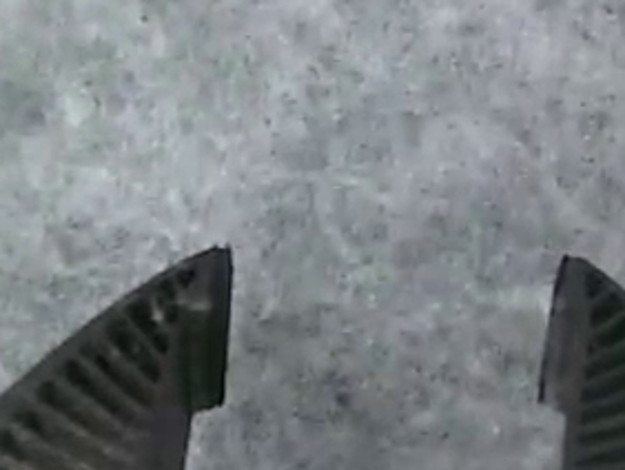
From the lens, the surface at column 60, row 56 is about 13.5 cm away.
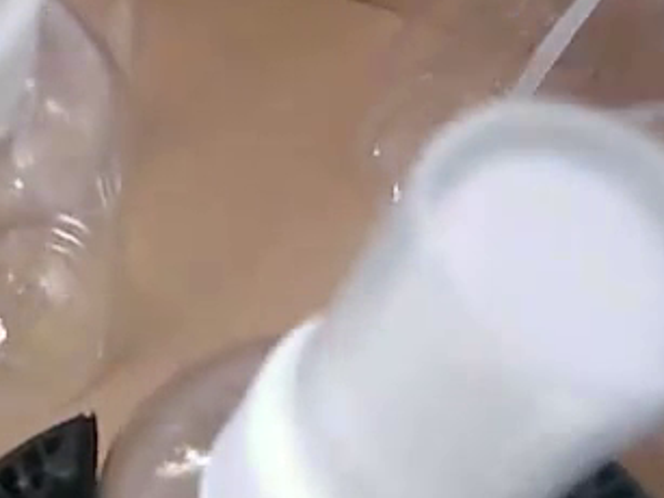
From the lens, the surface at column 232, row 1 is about 29.6 cm away.
